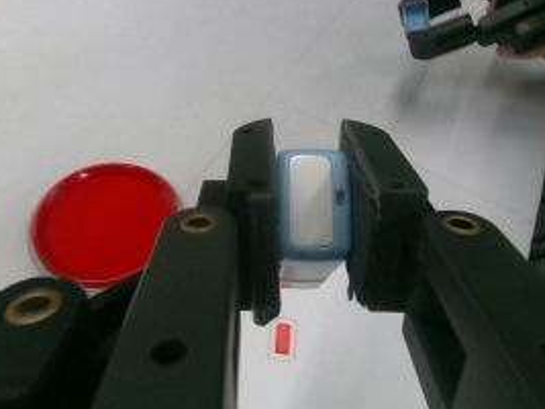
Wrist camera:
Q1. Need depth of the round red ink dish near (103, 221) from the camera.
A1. The round red ink dish near (103, 221) sits about 23.5 centimetres away.

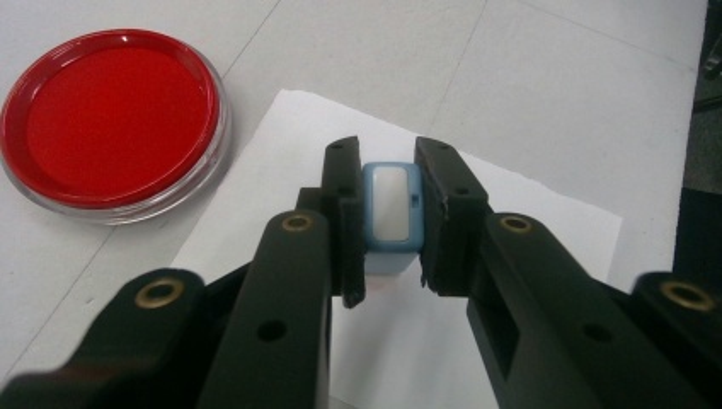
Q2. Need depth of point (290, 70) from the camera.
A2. Point (290, 70) sits about 16.3 centimetres away.

